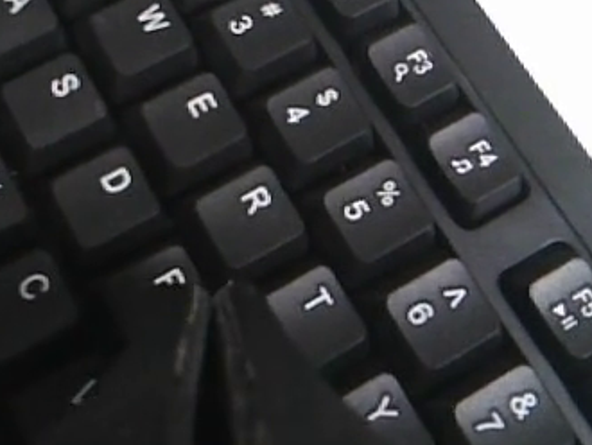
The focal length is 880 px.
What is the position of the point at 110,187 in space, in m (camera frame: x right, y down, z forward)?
(-0.030, -0.006, 0.141)

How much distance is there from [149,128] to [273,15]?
0.099ft

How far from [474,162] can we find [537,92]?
0.064ft

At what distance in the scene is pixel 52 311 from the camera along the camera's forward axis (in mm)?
135

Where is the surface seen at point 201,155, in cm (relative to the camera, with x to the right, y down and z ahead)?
(-1.5, -1.1, 14.4)

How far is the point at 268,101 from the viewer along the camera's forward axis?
0.484 feet

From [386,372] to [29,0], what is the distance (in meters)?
0.086

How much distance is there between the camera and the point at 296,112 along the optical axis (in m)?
0.148

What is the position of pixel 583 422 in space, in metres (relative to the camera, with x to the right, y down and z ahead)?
(0.043, 0.030, 0.144)

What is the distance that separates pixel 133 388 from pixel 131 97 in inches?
2.82

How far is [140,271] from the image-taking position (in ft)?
0.454

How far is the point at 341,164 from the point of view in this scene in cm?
14.9

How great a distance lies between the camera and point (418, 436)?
0.453 ft

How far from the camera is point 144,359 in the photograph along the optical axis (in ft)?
0.307

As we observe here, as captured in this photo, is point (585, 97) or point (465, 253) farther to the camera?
point (585, 97)

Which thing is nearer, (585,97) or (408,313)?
(408,313)

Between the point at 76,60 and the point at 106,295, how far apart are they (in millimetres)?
41

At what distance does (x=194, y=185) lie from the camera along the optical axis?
0.145 metres

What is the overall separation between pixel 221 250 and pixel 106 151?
25 mm

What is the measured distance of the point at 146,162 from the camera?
145mm

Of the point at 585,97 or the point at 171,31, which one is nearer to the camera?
the point at 171,31
